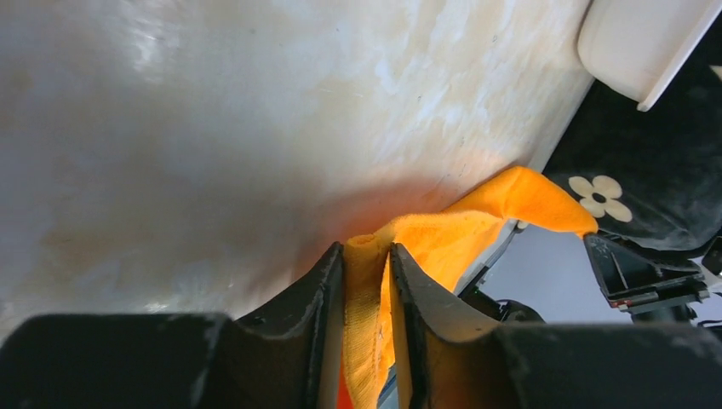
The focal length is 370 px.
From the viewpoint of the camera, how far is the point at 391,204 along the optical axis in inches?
7.42

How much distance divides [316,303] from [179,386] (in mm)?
57

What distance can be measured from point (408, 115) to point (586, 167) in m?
0.605

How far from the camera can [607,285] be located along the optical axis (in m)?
0.452

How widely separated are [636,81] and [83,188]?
1.201 feet

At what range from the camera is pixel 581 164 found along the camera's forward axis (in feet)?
2.092

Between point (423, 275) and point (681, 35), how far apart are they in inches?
11.01

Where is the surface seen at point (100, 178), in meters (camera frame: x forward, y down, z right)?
(0.068, -0.005, -0.050)

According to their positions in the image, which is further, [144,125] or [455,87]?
[455,87]

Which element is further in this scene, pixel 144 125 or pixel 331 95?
pixel 331 95

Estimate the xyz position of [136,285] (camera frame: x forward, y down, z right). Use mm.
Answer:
(88, 19, -56)

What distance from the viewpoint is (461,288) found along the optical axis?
674 mm

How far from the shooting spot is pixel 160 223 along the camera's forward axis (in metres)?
0.084

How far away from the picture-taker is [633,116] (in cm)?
56.5

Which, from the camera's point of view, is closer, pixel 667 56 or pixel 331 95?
pixel 331 95

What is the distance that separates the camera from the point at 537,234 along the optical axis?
914 mm

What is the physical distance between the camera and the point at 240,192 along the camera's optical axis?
0.325 ft
